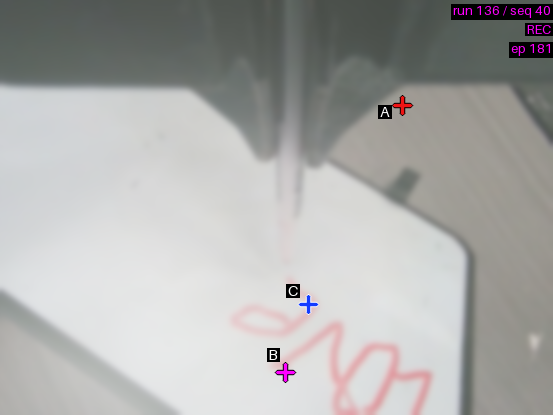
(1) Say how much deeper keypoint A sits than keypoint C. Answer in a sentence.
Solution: The distance from the camera to keypoint A exceeds that to keypoint C by 5.5 inches.
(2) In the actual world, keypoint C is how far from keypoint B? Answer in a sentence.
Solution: The Euclidean distance from keypoint C to keypoint B measures 1.5 inches.
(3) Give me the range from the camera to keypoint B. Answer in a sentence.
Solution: The z-distance from the camera to keypoint B is 6.5 inches.
